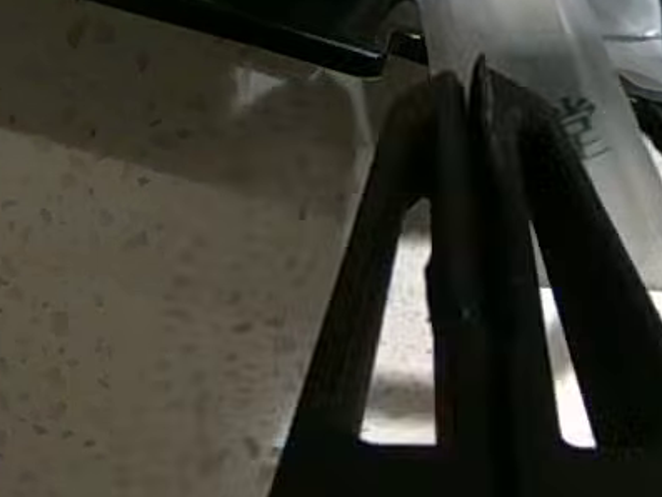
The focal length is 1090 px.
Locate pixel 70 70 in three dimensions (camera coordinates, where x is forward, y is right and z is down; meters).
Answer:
(0.199, -0.047, -0.033)

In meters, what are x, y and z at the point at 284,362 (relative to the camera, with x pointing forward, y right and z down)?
(0.222, -0.009, 0.022)

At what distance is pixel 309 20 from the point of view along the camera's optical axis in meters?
0.15

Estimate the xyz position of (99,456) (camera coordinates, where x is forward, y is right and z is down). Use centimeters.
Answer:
(23.2, -4.8, 4.2)

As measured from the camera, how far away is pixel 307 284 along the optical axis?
0.706ft

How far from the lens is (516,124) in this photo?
0.405ft

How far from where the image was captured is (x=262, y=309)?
218 millimetres

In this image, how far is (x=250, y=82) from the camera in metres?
0.20

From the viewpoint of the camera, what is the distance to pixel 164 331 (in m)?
0.22

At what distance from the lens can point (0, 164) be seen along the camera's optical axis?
0.21m

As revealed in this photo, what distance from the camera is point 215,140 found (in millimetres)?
204

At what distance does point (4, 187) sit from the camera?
0.21 metres
